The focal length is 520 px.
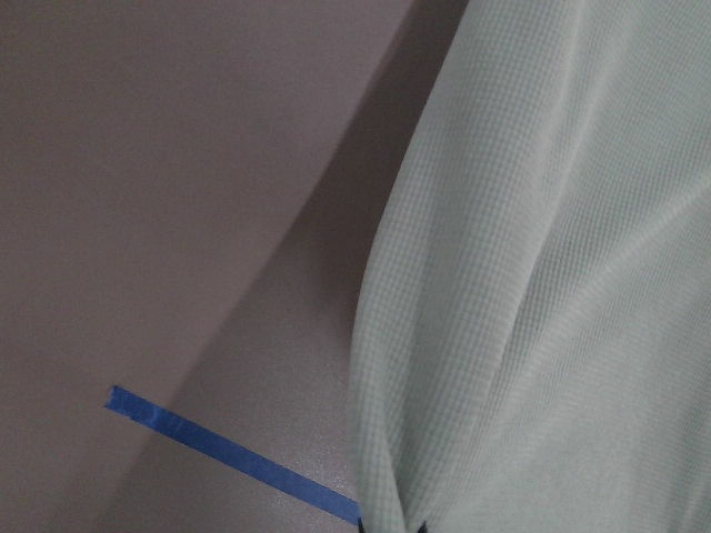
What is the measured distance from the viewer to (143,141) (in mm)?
190

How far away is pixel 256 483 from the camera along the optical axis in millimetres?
222

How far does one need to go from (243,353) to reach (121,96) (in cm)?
10.7

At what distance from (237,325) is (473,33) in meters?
0.139

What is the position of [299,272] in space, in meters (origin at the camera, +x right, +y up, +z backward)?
(-0.023, -0.001, -0.209)

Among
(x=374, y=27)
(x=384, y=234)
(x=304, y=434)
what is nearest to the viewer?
(x=384, y=234)

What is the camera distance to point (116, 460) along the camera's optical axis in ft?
0.688

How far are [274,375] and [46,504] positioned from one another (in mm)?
105

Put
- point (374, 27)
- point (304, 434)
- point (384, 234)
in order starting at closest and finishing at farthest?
1. point (384, 234)
2. point (374, 27)
3. point (304, 434)

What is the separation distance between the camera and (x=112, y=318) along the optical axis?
199 millimetres

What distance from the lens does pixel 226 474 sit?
0.219m

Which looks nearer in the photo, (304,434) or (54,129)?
(54,129)

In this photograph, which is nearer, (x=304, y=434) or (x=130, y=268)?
(x=130, y=268)

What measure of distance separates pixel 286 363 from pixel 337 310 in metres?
0.031

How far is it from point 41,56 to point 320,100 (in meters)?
0.098

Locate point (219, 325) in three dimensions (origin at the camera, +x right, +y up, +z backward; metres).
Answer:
(-0.055, -0.023, -0.207)

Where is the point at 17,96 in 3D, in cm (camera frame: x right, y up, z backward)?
(-11.9, 6.1, -18.0)

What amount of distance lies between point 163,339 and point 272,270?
0.051 m

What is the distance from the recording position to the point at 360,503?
0.144m

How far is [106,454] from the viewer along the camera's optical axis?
209 millimetres

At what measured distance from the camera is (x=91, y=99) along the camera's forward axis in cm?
18.4

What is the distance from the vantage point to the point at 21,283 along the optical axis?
191 mm

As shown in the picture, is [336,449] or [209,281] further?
[336,449]
